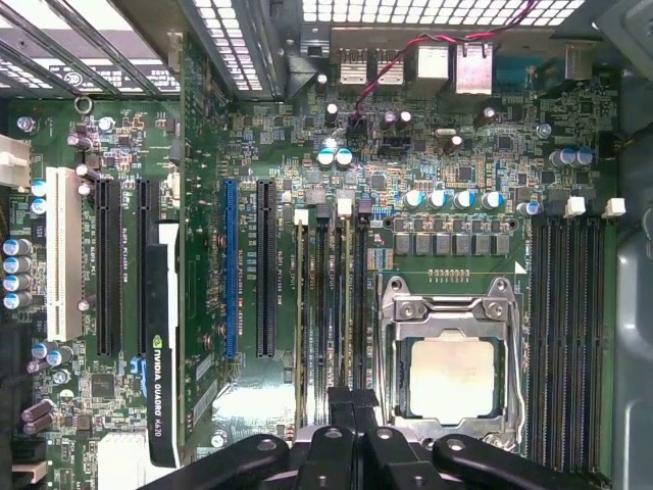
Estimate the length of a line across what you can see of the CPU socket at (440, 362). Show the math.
Physical span ≈ 7.3 cm
Endpoints: (380, 362), (519, 364)
Span in pixels = √((519 - 380)² + (364 - 362)²) = 139 px
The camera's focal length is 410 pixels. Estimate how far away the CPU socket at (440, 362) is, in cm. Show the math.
Distance from the camera = focal length · physical span / span in pixels = 410 · 7.3 / 139 = 21.5 cm
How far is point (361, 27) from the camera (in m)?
0.175
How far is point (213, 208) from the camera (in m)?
0.176
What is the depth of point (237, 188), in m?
0.211
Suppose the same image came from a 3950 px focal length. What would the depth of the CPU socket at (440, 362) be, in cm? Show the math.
Distance from the camera = focal length · physical span / span in pixels = 3950 · 7.3 / 139 = 207.4 cm
